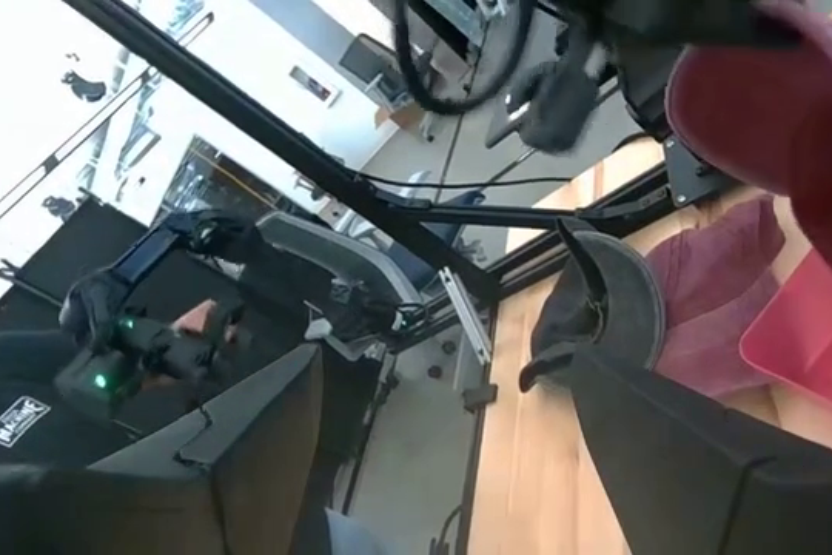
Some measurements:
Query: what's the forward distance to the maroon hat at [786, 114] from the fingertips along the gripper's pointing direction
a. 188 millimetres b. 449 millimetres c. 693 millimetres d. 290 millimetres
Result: a. 188 millimetres
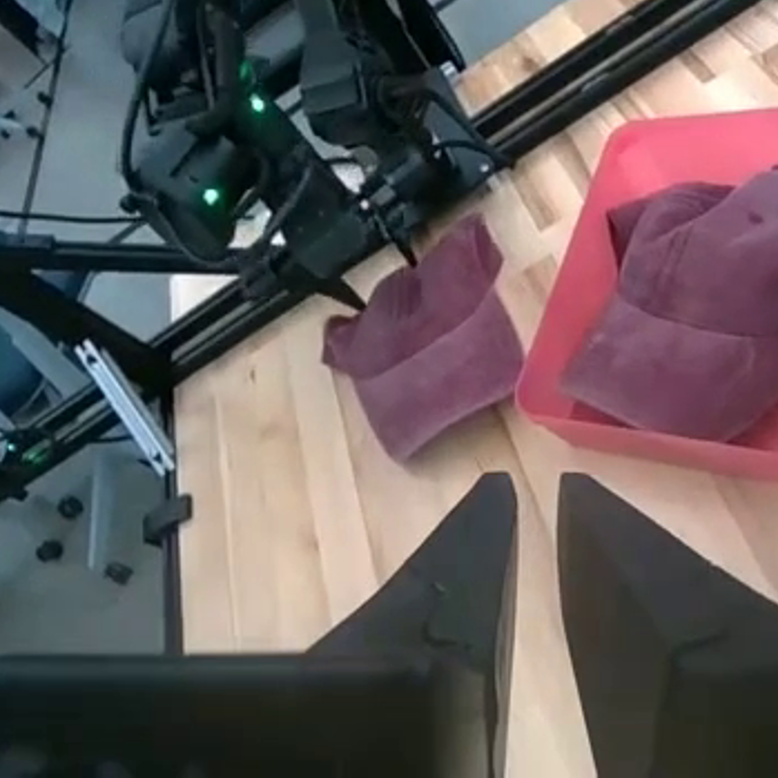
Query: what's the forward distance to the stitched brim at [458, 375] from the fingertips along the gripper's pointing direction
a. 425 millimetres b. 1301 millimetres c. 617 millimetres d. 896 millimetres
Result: a. 425 millimetres
